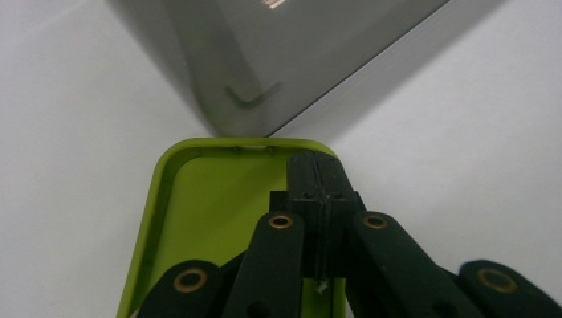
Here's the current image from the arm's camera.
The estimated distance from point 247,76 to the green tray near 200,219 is 0.08 meters.
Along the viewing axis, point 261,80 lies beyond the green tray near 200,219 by 0.04 meters.
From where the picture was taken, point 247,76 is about 0.15 meters away.
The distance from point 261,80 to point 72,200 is 0.10 meters.
